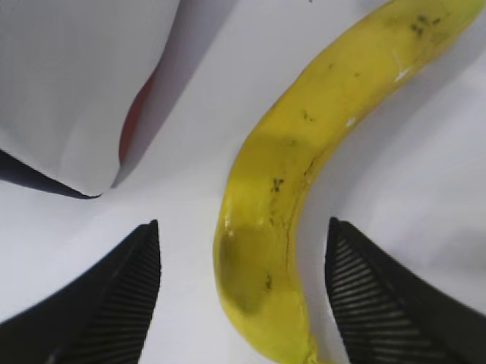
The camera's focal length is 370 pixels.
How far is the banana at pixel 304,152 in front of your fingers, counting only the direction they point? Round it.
3 cm.
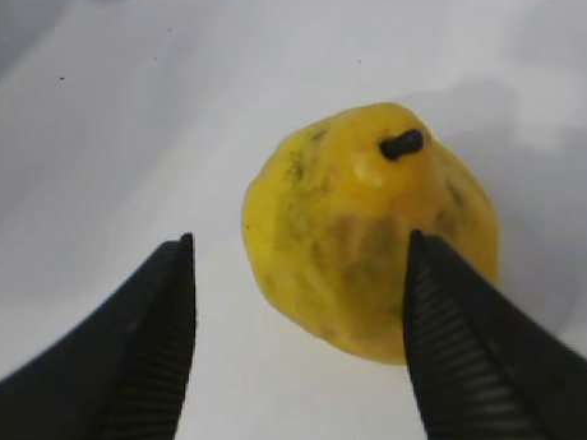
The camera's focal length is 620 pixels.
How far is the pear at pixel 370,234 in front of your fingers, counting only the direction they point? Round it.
2 cm.
